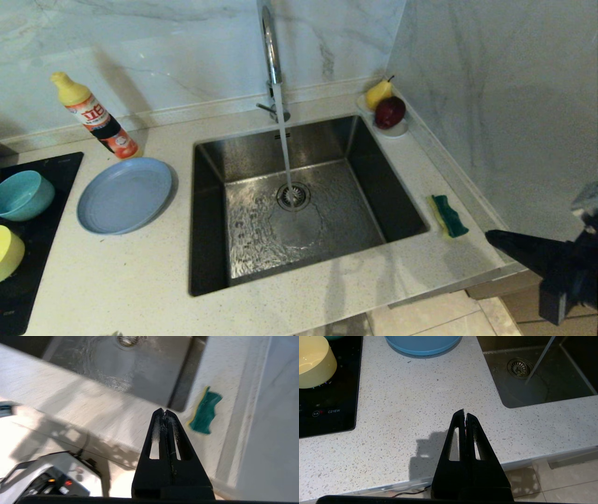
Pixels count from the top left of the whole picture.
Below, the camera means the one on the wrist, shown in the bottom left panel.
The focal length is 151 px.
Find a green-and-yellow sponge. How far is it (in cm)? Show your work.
Position in the image: (205, 414)
Edge pixels: (196, 432), (217, 392)
Apparent size = √((217 - 196)² + (432 - 392)²) = 45 px
Actual size ≈ 9.9 cm
Depth = focal length · actual size / apparent size = 151 · 9.9 / 45 = 33.2 cm
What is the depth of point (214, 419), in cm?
32.0
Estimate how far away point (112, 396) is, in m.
0.318
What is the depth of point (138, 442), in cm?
30.1
